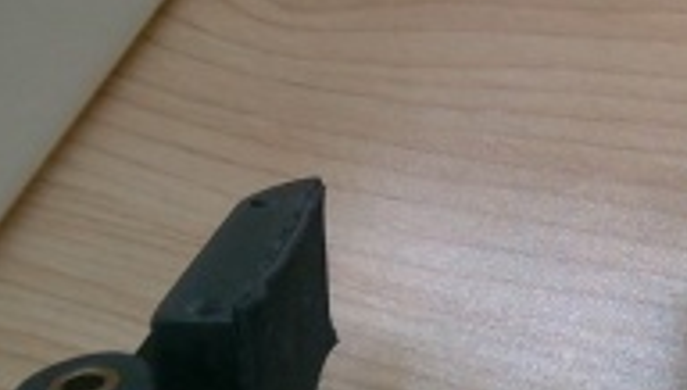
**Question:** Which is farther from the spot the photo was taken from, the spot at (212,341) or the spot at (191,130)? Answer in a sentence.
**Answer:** The spot at (191,130) is further away.

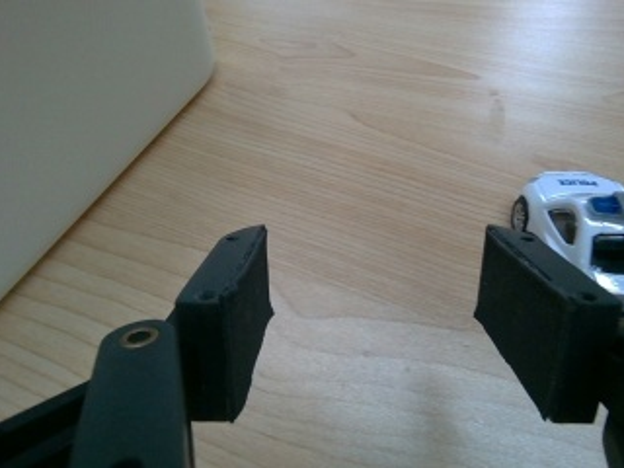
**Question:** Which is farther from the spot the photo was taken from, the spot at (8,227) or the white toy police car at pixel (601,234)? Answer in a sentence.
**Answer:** The spot at (8,227) is further away.

